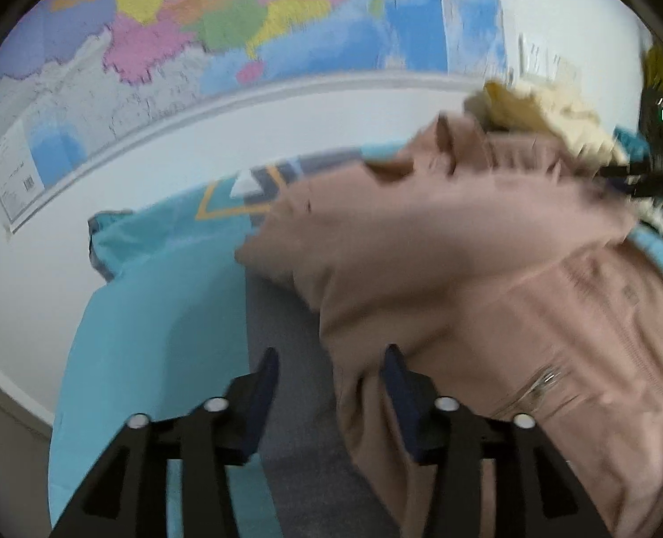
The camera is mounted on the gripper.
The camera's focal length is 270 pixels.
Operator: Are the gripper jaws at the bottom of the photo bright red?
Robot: No, they are black.
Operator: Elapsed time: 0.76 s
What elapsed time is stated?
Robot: 0.76 s
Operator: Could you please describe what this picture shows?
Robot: A robotic gripper with two black jaws is positioned before a dusty pink garment with a zip, which lies on teal and grey fabric beneath a colourful map on a white wall.
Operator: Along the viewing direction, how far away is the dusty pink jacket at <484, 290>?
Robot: About 169 mm.
